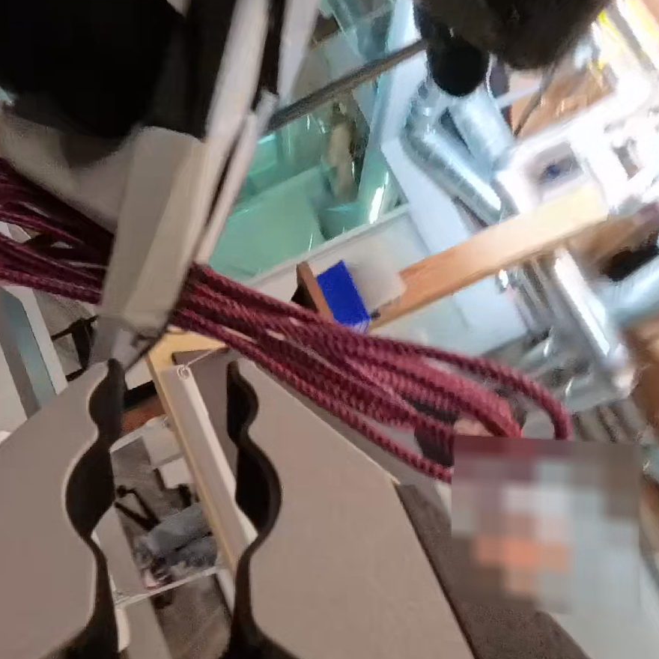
Q: What's the z-distance of the surface at 397,2 from the camera (metres)? Roughly is fine. Leave out the unit.
A: 3.8
Q: Looking at this photo, is the surface at 428,507 farther from the camera than the surface at 238,396?
A: no
Q: Is the surface at 280,516 more in the foreground than the surface at 603,326?
A: yes
Q: What's the camera depth reading for the surface at 634,118 (metres)? Roughly is fine. Leave out the unit.
A: 3.2
Q: Work out how far the surface at 438,171 is from the camera's viewpoint. In metres, please. Roughly is fine. Leave out the unit.
A: 4.3
Q: I'm wondering how far the surface at 280,516 is from the surface at 603,326. In metres, please. Roughly is fine. Leave out the unit.
A: 3.5
